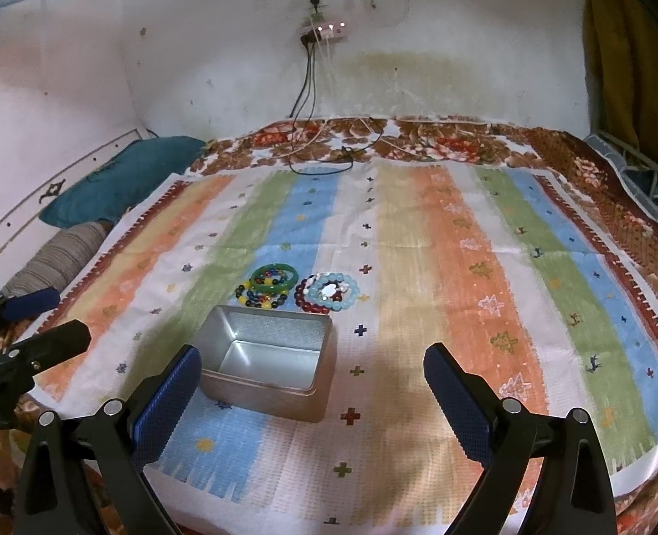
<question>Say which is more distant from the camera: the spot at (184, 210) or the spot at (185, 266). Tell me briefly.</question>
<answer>Farther: the spot at (184, 210)</answer>
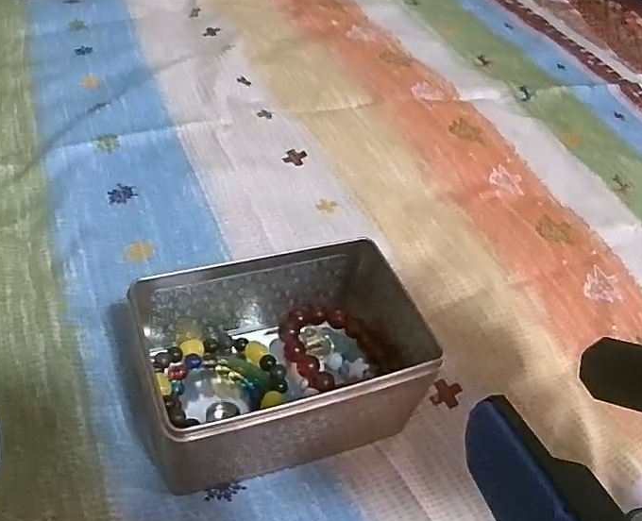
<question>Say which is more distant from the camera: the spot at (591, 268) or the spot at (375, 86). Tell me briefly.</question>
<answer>Farther: the spot at (375, 86)</answer>
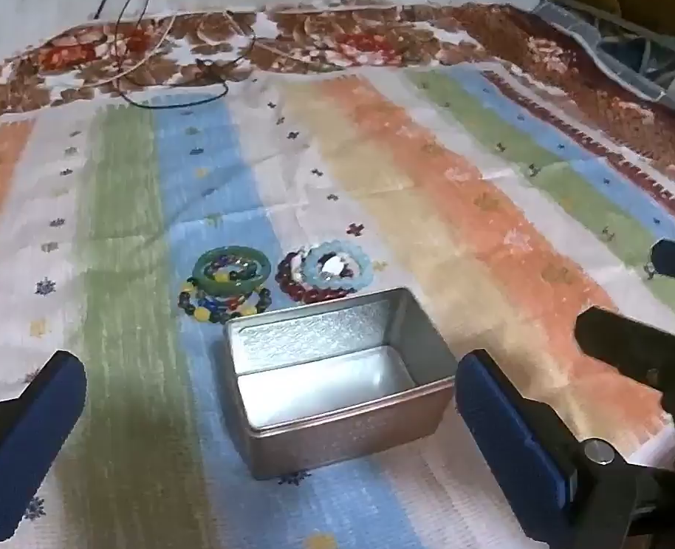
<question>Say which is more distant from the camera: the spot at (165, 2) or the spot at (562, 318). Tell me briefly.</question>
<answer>Farther: the spot at (165, 2)</answer>
